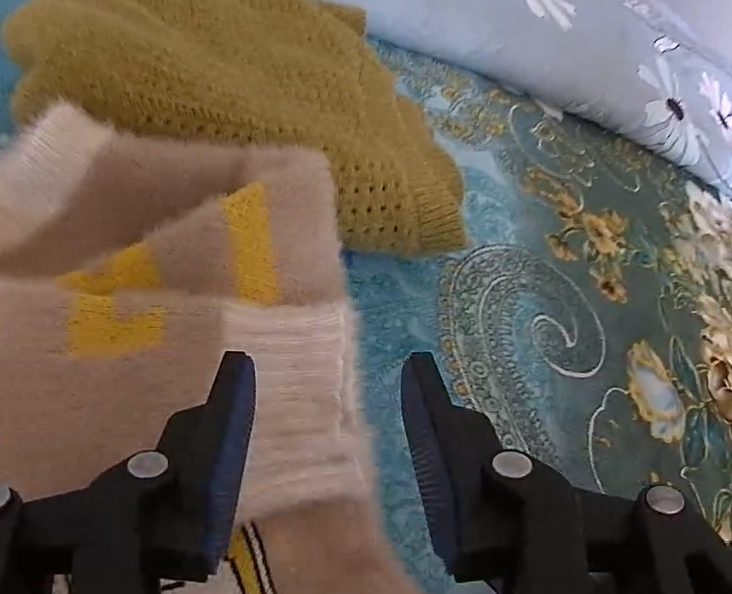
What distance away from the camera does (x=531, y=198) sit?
16.48 inches

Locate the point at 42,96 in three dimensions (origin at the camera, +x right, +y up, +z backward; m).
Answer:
(-0.143, 0.086, -0.187)

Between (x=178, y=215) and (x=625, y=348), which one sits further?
(x=625, y=348)

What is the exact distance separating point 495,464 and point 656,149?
625mm

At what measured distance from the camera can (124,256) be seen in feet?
0.656

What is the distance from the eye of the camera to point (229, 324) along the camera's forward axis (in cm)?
18.5

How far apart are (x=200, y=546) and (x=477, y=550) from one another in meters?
0.041

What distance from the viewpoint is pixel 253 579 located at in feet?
0.634

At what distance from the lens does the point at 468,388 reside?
30.1cm

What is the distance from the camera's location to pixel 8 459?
0.138 meters

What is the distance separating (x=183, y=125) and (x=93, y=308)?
0.099 metres

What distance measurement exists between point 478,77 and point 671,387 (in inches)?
13.44

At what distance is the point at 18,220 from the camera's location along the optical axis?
0.192 metres

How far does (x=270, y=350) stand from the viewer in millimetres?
190

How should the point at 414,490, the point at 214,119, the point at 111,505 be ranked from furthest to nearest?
the point at 414,490 → the point at 214,119 → the point at 111,505

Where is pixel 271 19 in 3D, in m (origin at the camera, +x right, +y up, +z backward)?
(-0.066, 0.200, -0.336)

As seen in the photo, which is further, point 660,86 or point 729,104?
point 729,104

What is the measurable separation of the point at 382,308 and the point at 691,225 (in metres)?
0.459

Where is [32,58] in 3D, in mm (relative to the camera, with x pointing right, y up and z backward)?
(-151, 105, -185)

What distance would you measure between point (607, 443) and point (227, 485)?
12.28 inches

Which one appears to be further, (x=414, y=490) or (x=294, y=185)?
(x=414, y=490)

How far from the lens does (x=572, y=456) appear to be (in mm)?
308

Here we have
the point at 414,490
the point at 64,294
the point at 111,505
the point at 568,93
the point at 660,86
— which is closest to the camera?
the point at 111,505
